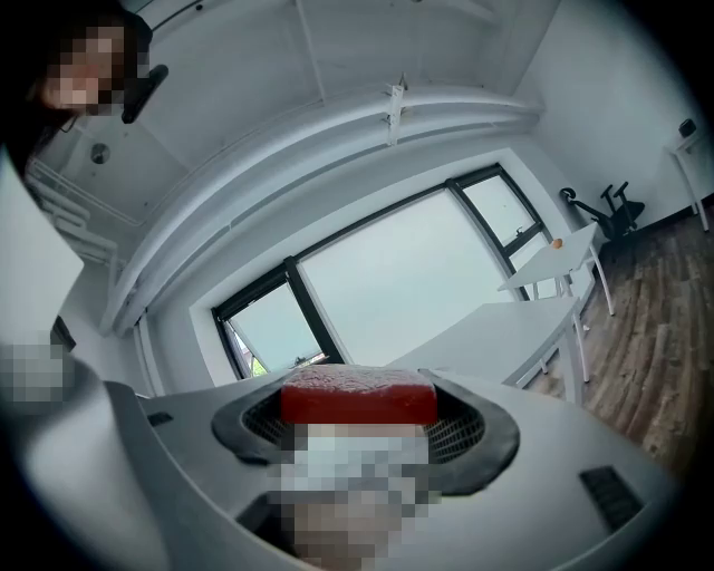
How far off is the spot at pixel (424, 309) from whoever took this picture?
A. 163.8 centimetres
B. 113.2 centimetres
B
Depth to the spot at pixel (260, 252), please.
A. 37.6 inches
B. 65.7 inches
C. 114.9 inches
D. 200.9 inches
A
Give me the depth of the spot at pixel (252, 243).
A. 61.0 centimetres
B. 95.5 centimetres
B
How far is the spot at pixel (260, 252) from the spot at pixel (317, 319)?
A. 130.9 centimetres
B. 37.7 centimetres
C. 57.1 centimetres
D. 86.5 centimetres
C
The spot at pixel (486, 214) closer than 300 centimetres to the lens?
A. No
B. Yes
B
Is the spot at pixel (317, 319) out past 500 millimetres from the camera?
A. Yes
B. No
A
